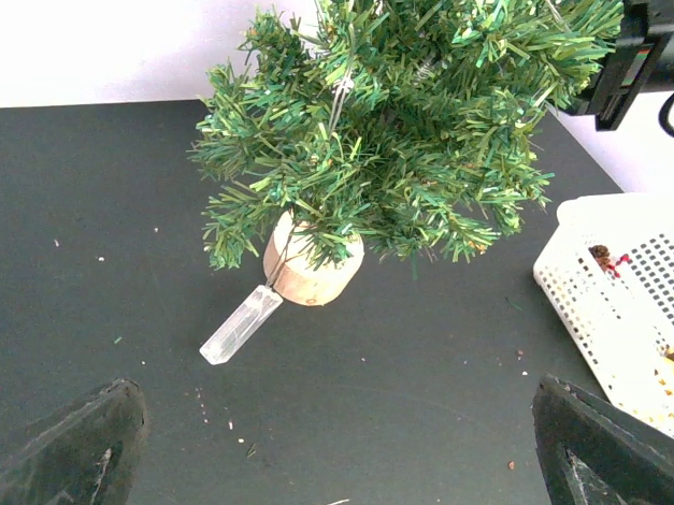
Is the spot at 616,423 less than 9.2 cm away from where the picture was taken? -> yes
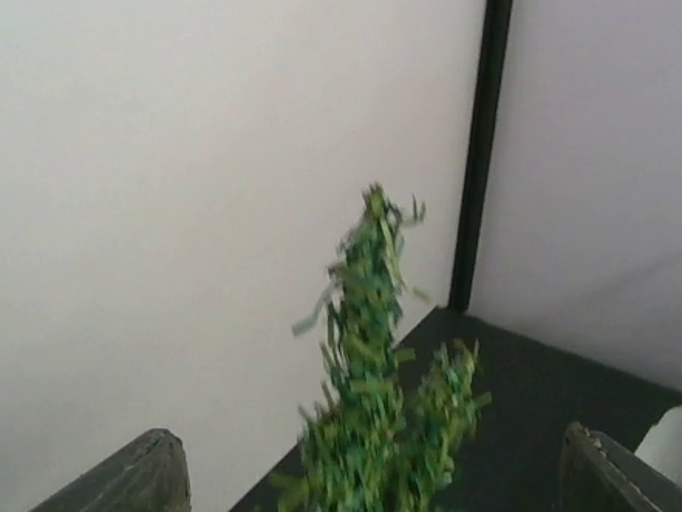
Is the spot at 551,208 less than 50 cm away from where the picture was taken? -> no
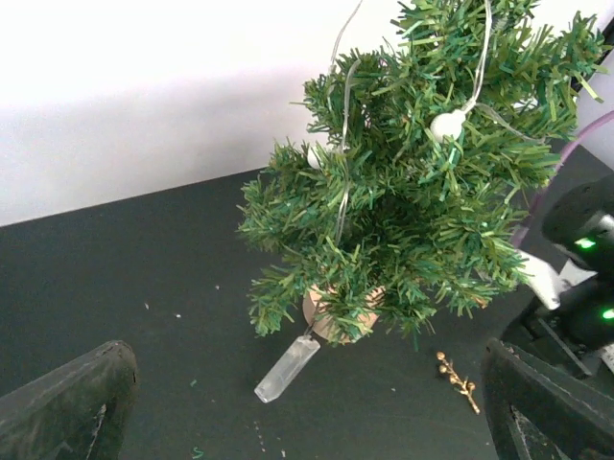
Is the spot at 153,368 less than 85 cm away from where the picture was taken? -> yes
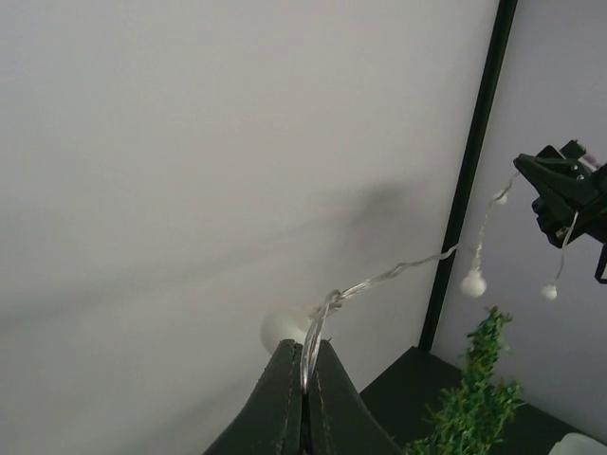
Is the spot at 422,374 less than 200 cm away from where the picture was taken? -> yes
